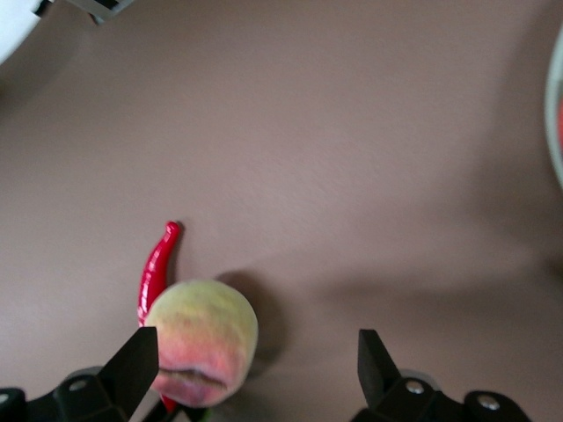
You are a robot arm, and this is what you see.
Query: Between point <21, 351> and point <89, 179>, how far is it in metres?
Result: 0.207 m.
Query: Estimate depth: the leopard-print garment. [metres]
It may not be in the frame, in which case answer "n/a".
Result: n/a
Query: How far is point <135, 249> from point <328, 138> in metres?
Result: 0.193 m.
